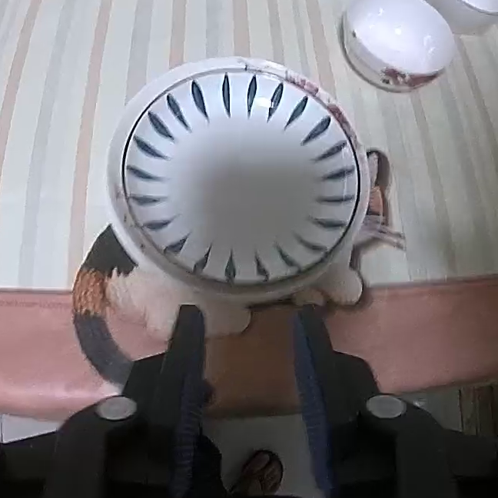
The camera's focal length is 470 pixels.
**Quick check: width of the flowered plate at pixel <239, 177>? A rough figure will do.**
Close to 19 cm.

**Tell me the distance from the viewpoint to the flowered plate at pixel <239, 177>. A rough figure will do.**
The flowered plate at pixel <239, 177> sits about 37 cm away.

